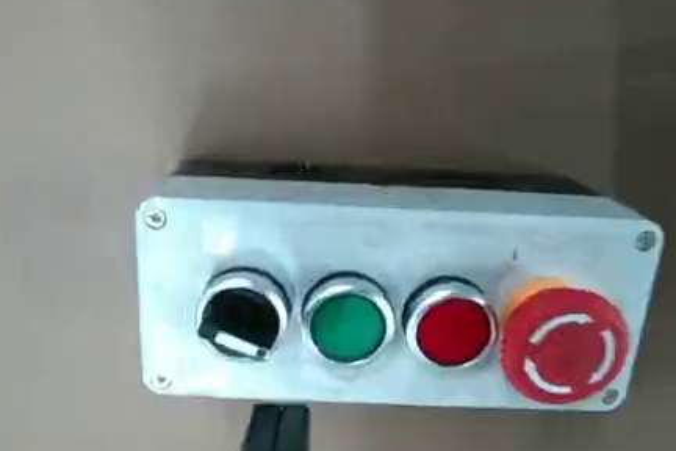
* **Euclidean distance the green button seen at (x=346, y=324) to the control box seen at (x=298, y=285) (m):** 0.02
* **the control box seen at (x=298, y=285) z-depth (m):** 0.20
